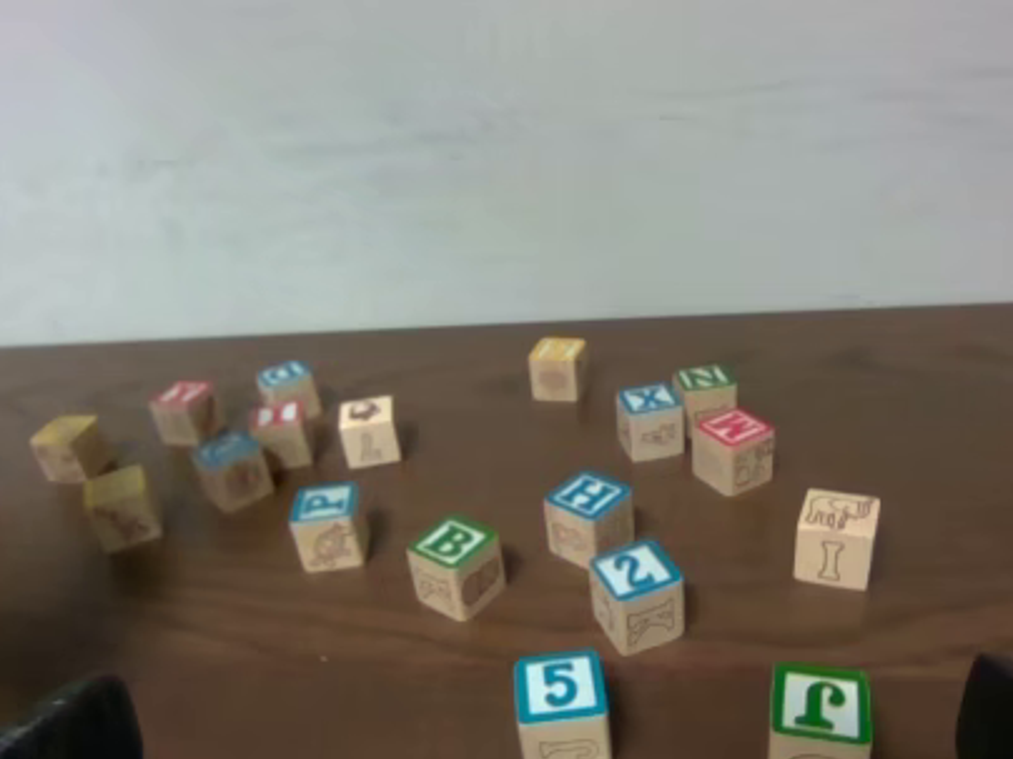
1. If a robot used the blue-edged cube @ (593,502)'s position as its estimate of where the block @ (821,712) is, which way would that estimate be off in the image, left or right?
Left
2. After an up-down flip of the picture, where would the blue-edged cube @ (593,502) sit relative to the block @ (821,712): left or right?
Left
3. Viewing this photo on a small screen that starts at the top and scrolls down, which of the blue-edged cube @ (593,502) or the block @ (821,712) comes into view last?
The block
